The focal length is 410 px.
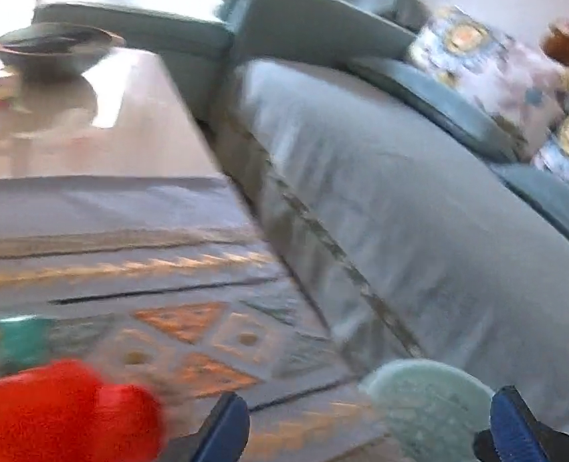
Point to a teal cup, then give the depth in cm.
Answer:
(19, 340), 23.1 cm

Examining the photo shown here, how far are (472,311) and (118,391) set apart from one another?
569 mm

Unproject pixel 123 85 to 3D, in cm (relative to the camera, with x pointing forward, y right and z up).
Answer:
(71.1, -31.5, 28.1)

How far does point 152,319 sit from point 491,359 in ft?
1.68

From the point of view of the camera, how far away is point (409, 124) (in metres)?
1.02

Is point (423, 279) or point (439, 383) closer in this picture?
point (439, 383)

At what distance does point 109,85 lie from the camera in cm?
69.7

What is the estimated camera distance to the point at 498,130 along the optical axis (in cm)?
103.5

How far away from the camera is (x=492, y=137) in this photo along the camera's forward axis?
3.272ft

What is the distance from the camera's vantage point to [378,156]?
80.4 centimetres

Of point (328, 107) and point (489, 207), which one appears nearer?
point (489, 207)

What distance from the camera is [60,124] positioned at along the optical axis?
523mm

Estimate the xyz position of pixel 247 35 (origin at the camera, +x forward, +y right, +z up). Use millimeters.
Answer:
(1240, -145, 637)

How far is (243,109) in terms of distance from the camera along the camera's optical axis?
48.42 inches

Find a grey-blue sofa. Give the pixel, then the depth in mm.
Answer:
(438, 222), 671 mm

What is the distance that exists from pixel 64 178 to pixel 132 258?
0.16 m

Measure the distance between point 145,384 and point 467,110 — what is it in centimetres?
107.6

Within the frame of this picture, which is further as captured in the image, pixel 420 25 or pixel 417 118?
pixel 420 25

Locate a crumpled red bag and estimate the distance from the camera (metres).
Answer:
(50, 438), 0.146 metres

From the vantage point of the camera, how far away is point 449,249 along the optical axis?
2.101ft
